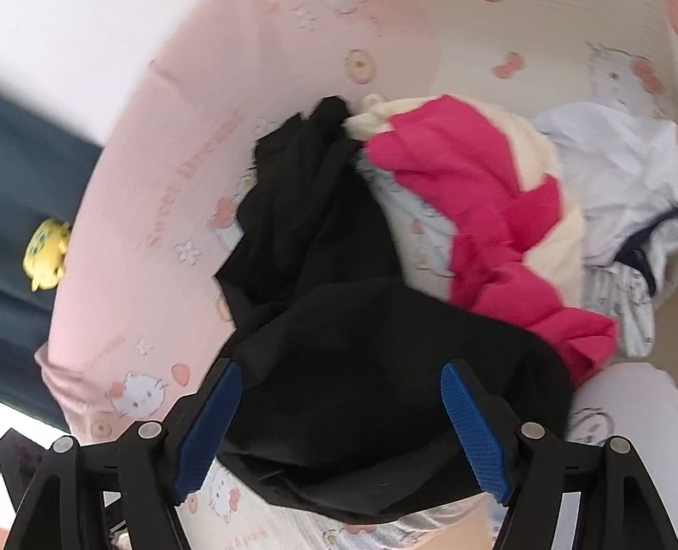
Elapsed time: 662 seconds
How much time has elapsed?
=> The elapsed time is 662 seconds.
For this image, is the camera closer to point (214, 192) or not, when compared with point (563, 170)?
=> no
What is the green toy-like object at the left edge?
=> It's yellow, not green.
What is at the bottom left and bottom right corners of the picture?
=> Those are the dark jaws of a gripper.
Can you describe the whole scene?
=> Several crumpled pieces of clothing or cloth lie on pale fabric printed with cartoon cats, bows and other small designs. The two dark jaws of a gripper, with blue pads, reach in from the bottom of the picture. Dark fabric and a small yellow object can be seen at the left.
Tell me whether the magenta garment at (484, 224) is closer to the camera than point (143, 251).
=> yes
